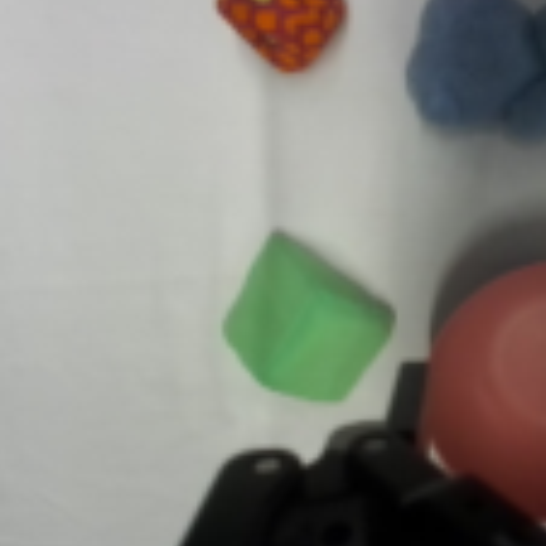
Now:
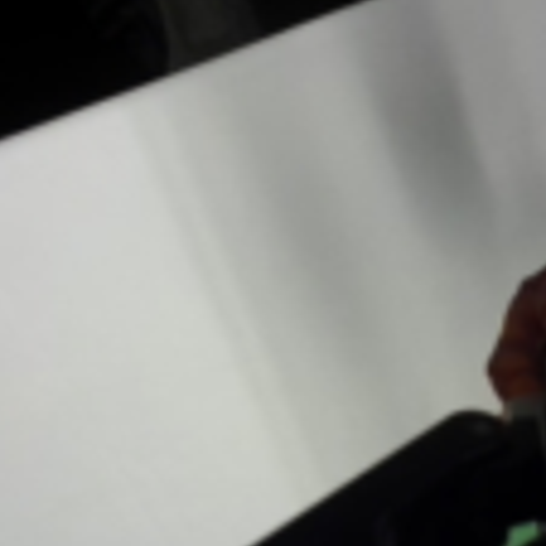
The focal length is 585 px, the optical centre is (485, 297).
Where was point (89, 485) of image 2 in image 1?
out of view
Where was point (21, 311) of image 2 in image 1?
out of view
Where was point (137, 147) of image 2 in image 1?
out of view
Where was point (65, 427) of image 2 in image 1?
out of view
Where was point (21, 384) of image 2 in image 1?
out of view
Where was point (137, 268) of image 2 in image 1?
out of view
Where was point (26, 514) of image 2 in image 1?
out of view
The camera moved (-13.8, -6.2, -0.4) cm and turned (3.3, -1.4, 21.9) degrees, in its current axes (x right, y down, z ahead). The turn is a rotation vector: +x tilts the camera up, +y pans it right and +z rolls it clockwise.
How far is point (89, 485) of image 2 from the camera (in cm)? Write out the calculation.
Same point in image 1: out of view, so can't triangulate
Depth by eye ≈ 38.4 cm
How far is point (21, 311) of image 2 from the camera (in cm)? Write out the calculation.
Same point in image 1: out of view, so can't triangulate
Depth by eye ≈ 35.7 cm
